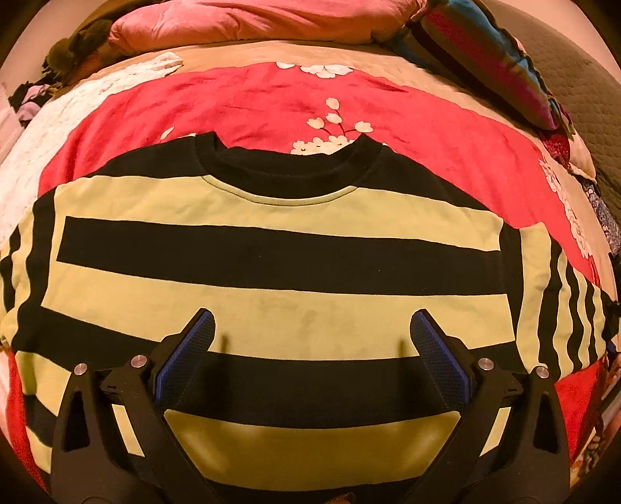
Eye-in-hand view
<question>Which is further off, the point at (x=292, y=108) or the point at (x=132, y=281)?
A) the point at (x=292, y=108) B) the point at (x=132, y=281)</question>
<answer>A</answer>
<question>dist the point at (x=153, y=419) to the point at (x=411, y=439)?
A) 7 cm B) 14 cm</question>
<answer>B</answer>
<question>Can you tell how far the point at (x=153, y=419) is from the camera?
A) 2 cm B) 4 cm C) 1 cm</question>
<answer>B</answer>
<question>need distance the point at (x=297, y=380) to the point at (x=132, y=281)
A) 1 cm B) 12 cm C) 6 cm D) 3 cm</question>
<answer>B</answer>
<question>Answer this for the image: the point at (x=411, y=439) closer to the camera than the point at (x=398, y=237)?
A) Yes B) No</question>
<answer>A</answer>
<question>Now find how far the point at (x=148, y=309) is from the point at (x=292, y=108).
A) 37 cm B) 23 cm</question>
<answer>B</answer>
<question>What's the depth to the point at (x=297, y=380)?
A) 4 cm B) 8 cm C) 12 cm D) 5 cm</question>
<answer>C</answer>
